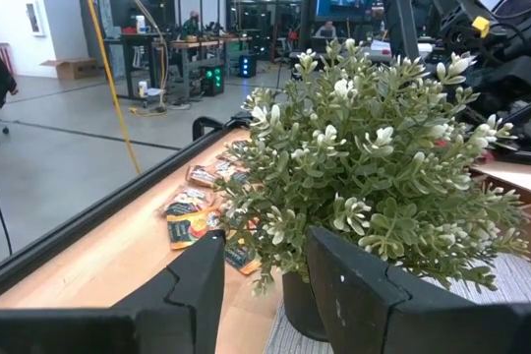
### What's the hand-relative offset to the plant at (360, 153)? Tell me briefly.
That's 5.4 centimetres to the right, 1.3 centimetres up and 5.8 centimetres forward.

